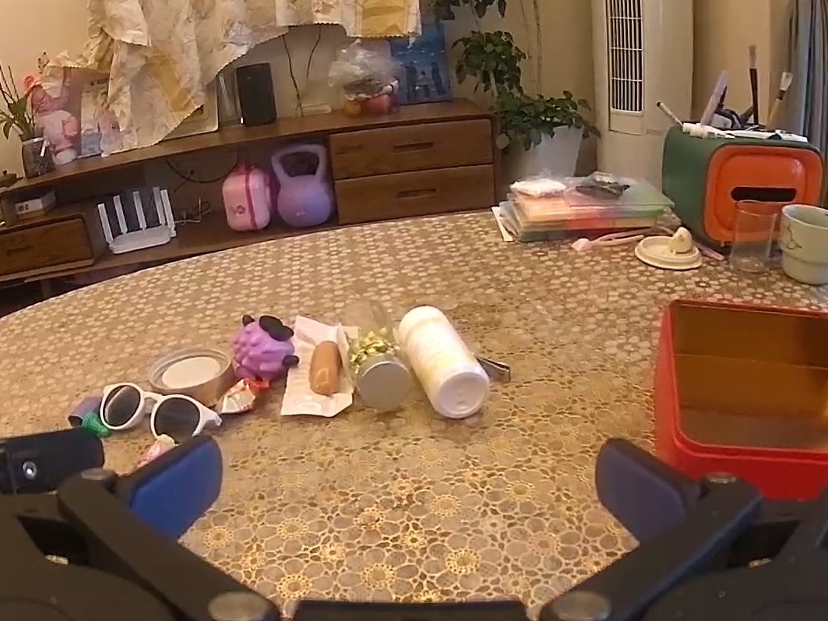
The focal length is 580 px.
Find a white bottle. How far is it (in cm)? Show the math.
Pixel: (453, 379)
Edge pixels: (418, 377), (466, 346)
Size in pixels = √((466 - 418)² + (377 - 346)²) = 57 px
Real size ≈ 4.2 cm
Depth = focal length × real size / size in pixels = 580 × 4.2 / 57 = 42.7 cm
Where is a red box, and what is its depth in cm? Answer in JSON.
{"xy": [791, 400], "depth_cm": 39.7}
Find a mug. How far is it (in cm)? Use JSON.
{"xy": [816, 249], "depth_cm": 54.0}
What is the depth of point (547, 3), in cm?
174.4
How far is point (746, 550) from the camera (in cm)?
7.2
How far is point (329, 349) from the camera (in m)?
0.49
